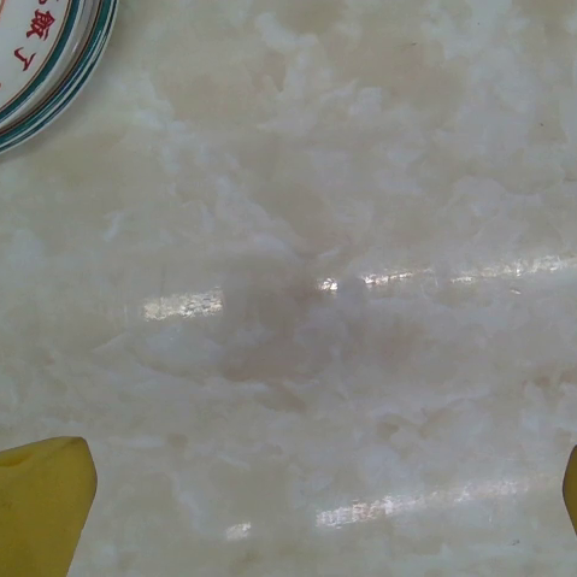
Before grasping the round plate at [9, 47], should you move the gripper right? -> no
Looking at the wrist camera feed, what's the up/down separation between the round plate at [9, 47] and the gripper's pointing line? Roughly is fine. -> up: 0.08 metres
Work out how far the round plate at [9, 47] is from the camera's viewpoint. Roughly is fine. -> roughly 0.22 metres
